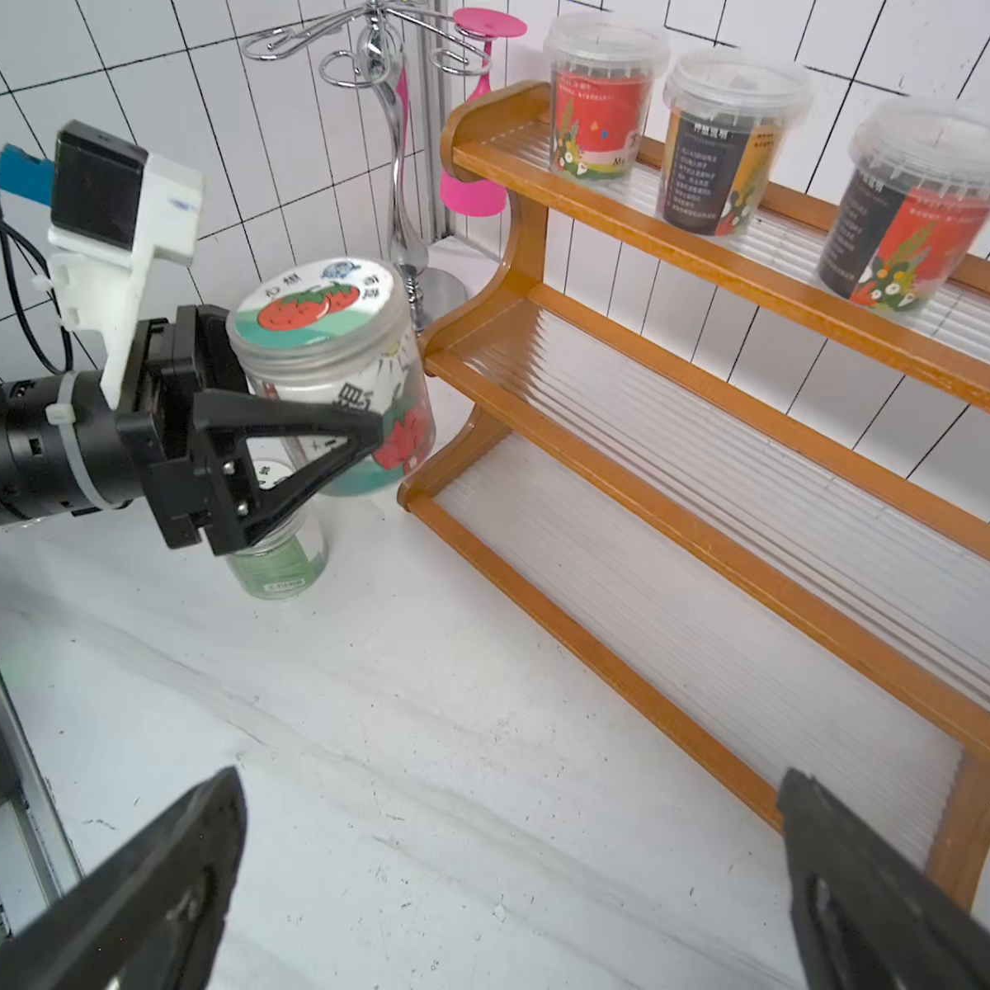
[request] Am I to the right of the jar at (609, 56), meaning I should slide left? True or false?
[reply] False.
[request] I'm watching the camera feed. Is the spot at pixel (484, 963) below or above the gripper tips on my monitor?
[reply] In the image, the spot at pixel (484, 963) is below the gripper tips.
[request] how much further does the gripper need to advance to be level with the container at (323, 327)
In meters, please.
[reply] 0.207 meters along the approach axis.
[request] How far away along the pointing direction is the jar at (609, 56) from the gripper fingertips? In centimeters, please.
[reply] The jar at (609, 56) is 28.9 centimeters ahead.
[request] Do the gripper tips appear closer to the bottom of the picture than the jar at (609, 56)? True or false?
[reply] True.
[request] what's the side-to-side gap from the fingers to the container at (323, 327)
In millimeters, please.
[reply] For the container at (323, 327): 90 millimeters to the left.
